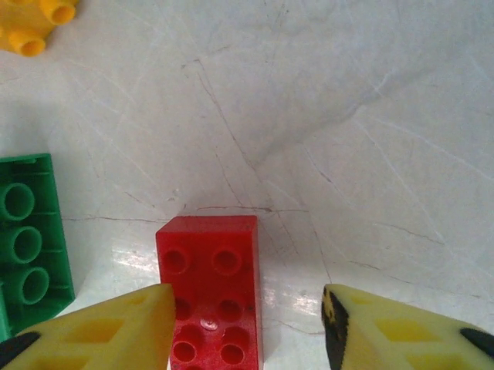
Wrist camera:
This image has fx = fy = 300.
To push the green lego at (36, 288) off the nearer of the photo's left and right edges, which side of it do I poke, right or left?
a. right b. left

a.

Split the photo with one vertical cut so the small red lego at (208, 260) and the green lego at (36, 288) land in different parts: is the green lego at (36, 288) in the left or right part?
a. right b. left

b.

